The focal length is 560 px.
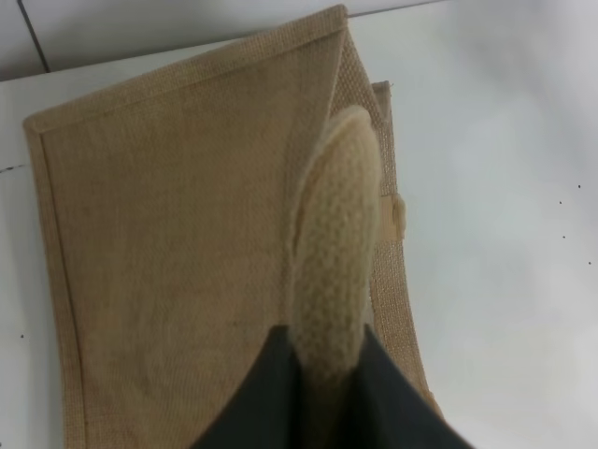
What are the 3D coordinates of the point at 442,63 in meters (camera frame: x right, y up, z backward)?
(0.108, 0.129, -0.447)

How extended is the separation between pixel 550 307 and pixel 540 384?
0.189 ft

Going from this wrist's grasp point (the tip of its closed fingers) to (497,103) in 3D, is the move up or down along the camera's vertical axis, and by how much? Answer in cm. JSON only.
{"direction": "up", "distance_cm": 12.9}

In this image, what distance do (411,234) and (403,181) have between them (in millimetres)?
40

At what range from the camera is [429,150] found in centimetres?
43.1

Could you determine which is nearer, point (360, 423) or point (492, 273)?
point (360, 423)

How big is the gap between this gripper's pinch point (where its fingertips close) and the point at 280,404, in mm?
36

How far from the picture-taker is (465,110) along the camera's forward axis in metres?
0.445

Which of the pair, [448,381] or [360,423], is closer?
[360,423]

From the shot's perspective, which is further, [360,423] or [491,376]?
[491,376]

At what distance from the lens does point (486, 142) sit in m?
0.444

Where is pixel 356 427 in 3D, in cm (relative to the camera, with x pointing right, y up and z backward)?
(0.9, -3.3, -9.6)

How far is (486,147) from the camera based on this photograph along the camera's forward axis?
443mm

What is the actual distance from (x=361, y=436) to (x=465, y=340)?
0.337m

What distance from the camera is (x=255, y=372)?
9.8 centimetres

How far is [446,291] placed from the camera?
411mm

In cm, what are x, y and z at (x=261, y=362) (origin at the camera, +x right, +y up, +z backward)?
(-0.8, -2.4, -10.2)

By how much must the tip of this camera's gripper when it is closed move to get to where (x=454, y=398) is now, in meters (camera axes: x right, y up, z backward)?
(0.101, -0.089, -0.274)

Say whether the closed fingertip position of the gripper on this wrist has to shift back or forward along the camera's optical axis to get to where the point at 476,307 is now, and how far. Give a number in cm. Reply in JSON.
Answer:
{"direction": "forward", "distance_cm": 29.1}

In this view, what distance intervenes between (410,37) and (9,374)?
37.7 cm

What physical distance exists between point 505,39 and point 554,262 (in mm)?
183

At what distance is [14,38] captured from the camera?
0.417m

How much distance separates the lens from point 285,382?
0.312 ft

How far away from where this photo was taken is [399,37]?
444 millimetres

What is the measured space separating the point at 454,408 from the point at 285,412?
1.121 ft
